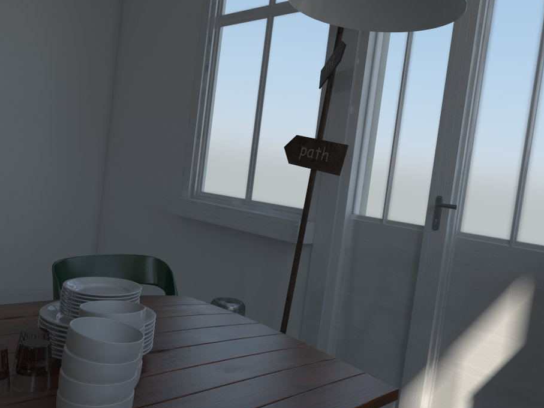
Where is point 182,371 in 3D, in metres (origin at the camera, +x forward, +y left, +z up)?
(1.39, 0.23, -0.44)

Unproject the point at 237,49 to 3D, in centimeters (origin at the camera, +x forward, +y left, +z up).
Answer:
(404, 26, 117)

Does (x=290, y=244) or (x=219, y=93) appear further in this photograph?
(x=219, y=93)

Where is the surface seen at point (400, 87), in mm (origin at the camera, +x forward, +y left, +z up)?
(2977, -717, 653)

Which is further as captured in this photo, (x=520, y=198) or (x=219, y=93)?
(x=219, y=93)

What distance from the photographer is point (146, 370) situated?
1364 mm

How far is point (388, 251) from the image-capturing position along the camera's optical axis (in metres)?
2.94

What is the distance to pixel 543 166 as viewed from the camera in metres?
2.40

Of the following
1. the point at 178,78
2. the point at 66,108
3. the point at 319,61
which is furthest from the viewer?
the point at 66,108

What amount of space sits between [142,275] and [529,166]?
1.94 m

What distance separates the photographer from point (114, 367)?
0.97 metres

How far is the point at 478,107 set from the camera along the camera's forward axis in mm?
2641

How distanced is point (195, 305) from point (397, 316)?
4.17 ft

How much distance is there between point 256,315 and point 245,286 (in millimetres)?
228

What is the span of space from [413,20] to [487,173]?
86 cm

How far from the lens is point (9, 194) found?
15.7ft

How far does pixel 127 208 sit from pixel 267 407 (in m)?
4.01

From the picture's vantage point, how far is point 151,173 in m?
4.72

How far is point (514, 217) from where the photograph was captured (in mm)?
2458

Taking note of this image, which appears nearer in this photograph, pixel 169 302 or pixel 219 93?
pixel 169 302

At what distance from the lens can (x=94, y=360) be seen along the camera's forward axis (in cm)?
96

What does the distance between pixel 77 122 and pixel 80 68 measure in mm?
509

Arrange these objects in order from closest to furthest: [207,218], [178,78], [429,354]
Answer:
[429,354], [207,218], [178,78]
